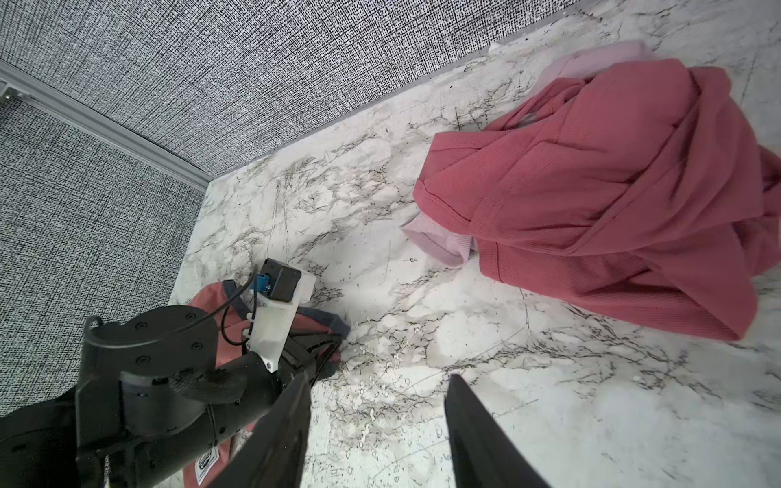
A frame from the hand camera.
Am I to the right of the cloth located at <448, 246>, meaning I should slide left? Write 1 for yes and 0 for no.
0
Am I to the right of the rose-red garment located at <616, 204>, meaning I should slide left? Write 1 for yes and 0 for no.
0
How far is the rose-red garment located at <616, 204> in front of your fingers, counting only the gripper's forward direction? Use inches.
The rose-red garment located at <616, 204>: 4.2 inches.
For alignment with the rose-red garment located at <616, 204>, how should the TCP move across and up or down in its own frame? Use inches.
Move the gripper 6.3 inches right and 0.9 inches up.
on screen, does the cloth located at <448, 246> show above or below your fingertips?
In the camera image, the cloth located at <448, 246> is above the fingertips.
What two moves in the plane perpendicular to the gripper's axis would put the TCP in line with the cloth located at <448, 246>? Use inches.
The in-plane displacement from the gripper axis to the cloth located at <448, 246> amounts to 2.9 inches right and 2.0 inches down.
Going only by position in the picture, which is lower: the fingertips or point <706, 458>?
Point <706, 458> is lower in the picture.
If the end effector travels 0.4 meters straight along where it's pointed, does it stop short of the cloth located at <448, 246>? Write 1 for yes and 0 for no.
0
